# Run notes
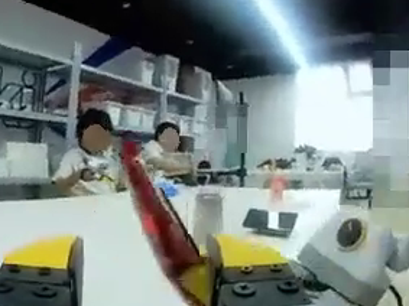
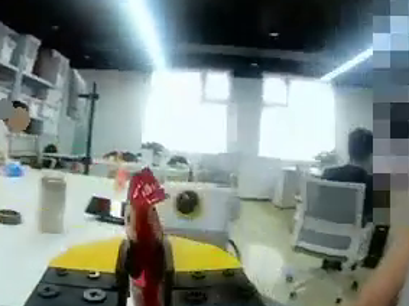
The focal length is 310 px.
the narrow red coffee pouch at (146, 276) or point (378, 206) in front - The narrow red coffee pouch at (146, 276)
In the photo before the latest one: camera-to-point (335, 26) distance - 12.1ft
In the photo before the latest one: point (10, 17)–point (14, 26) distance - 0.4ft
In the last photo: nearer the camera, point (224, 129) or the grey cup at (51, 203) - The grey cup at (51, 203)
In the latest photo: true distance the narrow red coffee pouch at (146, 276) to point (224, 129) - 17.4ft
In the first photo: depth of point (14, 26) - 8.3ft
